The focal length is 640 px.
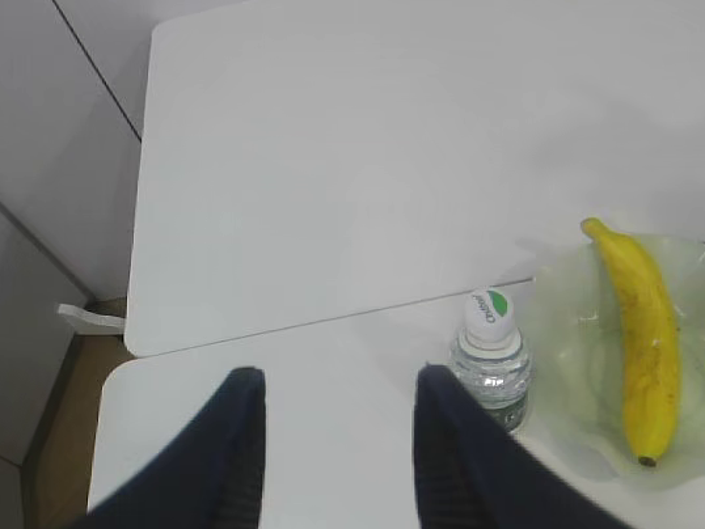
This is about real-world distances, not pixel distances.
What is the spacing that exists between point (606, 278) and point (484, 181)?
0.616ft

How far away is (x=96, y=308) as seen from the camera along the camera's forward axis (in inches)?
63.75

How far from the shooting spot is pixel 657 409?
0.505 meters

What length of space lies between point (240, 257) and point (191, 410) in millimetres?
180

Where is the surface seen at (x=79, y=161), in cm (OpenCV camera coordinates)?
(-53.1, -20.0, 123.5)

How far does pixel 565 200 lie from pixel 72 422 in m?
1.179

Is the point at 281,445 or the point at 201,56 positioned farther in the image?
the point at 201,56

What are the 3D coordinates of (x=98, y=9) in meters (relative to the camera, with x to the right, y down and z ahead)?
(-0.395, -0.397, 0.985)

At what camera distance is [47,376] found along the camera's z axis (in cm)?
143.0

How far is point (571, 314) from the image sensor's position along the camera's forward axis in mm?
587

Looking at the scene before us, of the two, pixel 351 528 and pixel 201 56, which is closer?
pixel 351 528

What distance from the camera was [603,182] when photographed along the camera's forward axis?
26.95 inches

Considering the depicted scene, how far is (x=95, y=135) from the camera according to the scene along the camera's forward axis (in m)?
1.186

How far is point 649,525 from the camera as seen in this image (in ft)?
1.625

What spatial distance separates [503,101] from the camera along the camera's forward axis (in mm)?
780

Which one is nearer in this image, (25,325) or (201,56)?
(201,56)

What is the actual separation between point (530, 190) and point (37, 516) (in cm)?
117.8

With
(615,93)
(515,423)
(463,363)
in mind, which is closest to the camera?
(463,363)

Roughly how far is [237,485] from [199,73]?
36.01 inches

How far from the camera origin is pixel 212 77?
0.918m

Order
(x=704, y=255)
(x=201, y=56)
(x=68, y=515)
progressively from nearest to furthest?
1. (x=704, y=255)
2. (x=201, y=56)
3. (x=68, y=515)

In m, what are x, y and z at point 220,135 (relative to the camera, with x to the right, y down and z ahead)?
(-0.174, -0.171, 0.842)

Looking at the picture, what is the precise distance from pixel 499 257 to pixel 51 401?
1172 mm
